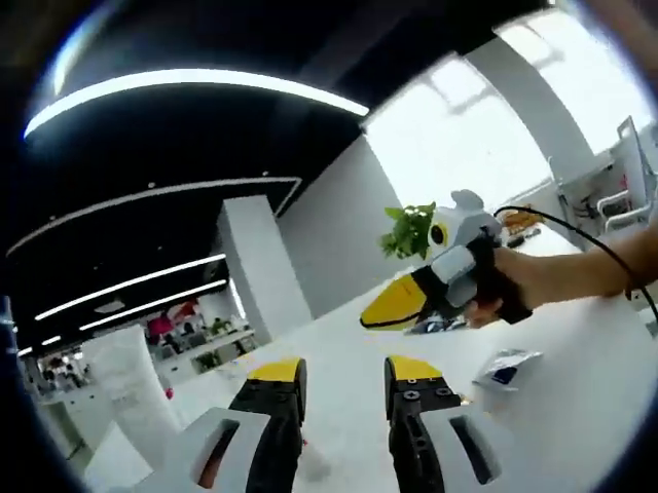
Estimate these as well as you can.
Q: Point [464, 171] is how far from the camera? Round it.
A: ~186 centimeters
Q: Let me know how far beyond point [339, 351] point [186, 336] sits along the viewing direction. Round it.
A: ~266 centimeters
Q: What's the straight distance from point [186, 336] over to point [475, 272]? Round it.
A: ~444 centimeters
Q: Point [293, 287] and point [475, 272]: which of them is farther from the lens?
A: Point [293, 287]
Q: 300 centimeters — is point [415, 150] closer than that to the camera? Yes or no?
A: Yes
